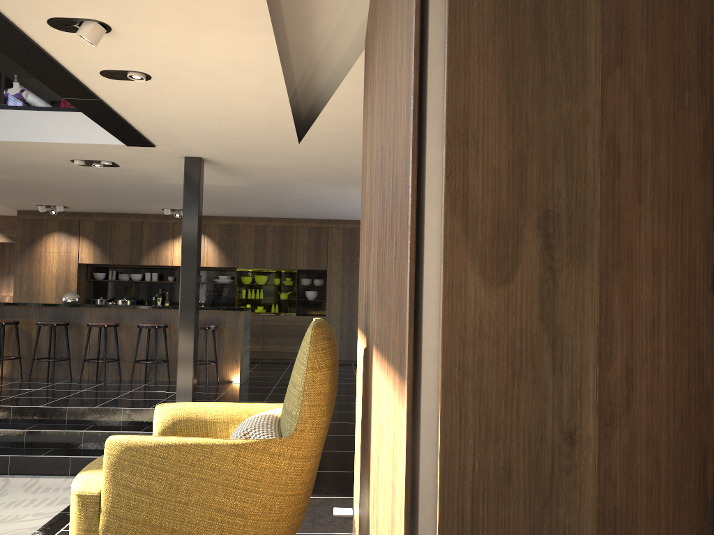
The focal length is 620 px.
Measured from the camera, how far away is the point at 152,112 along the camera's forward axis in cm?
512

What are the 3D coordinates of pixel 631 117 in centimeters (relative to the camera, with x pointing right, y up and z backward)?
(53, 31, -120)

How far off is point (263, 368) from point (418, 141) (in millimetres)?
9429

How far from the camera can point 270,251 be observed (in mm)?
11566

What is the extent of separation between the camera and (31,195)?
380 inches

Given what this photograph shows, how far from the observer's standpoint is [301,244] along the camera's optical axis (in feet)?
38.0

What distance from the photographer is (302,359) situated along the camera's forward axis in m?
2.35

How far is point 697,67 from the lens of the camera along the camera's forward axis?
1.21 m

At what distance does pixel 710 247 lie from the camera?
47.2 inches

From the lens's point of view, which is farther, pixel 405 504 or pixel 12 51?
pixel 12 51

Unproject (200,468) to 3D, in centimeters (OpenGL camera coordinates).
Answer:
(-55, -68, -218)

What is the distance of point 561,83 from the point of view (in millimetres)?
1200

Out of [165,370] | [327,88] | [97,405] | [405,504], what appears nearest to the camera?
[405,504]

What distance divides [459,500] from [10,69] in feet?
106

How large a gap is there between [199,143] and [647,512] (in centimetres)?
564

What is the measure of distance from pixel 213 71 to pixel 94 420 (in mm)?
4049

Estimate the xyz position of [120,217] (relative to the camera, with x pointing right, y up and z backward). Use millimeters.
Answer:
(-4385, 1084, -11488)

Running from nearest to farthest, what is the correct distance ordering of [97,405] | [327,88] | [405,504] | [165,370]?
[405,504] < [327,88] < [97,405] < [165,370]

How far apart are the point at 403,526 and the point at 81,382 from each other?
26.5 ft

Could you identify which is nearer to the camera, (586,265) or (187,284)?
(586,265)

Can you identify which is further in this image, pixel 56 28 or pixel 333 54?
pixel 333 54

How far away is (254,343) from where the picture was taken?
11489 mm

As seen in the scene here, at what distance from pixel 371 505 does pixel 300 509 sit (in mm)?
405
